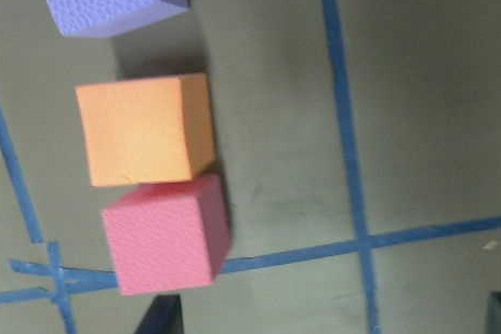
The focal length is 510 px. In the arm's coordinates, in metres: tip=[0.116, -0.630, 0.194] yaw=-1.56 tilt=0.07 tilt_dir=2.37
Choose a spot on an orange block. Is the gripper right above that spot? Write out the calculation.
Orange block: at (148, 127)
Spot straight below the gripper: (335, 166)
Error right in the image ≈ -0.106 m
Error up in the image ≈ 0.038 m
Image right, in the arm's axes = (cos(yaw), sin(yaw)) = (cos(-1.56), sin(-1.56)) = (0.011, -1.000)
Image up, in the arm's axes = (-sin(yaw), cos(yaw)) = (1.000, 0.011)
Move = error right · image right + error up · image up = -0.106 · (0.011, -1.000) + 0.038 · (1.000, 0.011) = (0.037, 0.106) m
New position = tip + move = (0.116, -0.630) + (0.037, 0.106) = (0.153, -0.524) m
Length of the move = √(0.037² + 0.106²) = 0.112 m
Lined up (within 0.02 m)? 0.112 ≥ 0.02, so no
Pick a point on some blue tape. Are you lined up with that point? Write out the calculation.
Blue tape: at (330, 8)
Spot straight below the gripper: (335, 166)
Error right in the image ≈ -0.003 m
Error up in the image ≈ 0.104 m
Image right, in the arm's axes = (cos(yaw), sin(yaw)) = (cos(-1.56), sin(-1.56)) = (0.011, -1.000)
Image up, in the arm's axes = (-sin(yaw), cos(yaw)) = (1.000, 0.011)
Move = error right · image right + error up · image up = -0.003 · (0.011, -1.000) + 0.104 · (1.000, 0.011) = (0.104, 0.004) m
New position = tip + move = (0.116, -0.630) + (0.104, 0.004) = (0.220, -0.626) m
Length of the move = √(0.104² + 0.004²) = 0.104 m
Lined up (within 0.02 m)? 0.104 ≥ 0.02, so no
